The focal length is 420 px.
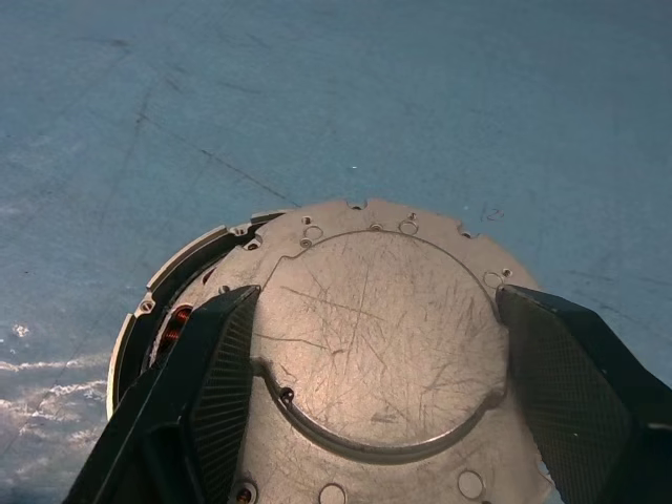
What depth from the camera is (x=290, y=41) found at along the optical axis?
0.827 ft

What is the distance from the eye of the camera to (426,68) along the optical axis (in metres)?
0.261

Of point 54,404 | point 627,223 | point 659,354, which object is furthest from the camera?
point 627,223

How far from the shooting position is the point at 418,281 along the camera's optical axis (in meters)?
0.102

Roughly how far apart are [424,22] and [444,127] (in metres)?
0.104

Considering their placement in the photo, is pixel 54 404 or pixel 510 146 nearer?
pixel 54 404

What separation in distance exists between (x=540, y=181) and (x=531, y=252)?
5.0cm

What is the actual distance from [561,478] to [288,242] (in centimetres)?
7.7

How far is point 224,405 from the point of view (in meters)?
0.072

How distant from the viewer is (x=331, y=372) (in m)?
0.089

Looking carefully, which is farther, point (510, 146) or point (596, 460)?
point (510, 146)

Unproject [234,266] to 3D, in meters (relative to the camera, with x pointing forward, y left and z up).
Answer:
(0.107, 0.025, -0.004)

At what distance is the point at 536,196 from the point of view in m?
0.213

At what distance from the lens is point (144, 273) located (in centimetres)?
16.0

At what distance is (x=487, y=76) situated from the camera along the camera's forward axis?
0.881ft

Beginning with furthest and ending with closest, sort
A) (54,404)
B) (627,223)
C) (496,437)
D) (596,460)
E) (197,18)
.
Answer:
1. (197,18)
2. (627,223)
3. (54,404)
4. (496,437)
5. (596,460)

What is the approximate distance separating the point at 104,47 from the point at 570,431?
0.864 feet

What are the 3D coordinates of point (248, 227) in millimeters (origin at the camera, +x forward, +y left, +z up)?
(128, 25, 8)

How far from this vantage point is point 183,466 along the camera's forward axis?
0.060 m

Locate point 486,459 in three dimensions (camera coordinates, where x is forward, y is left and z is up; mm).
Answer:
(82, -31, -42)

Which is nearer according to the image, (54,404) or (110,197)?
(54,404)

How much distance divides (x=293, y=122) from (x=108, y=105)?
92mm

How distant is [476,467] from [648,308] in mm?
154
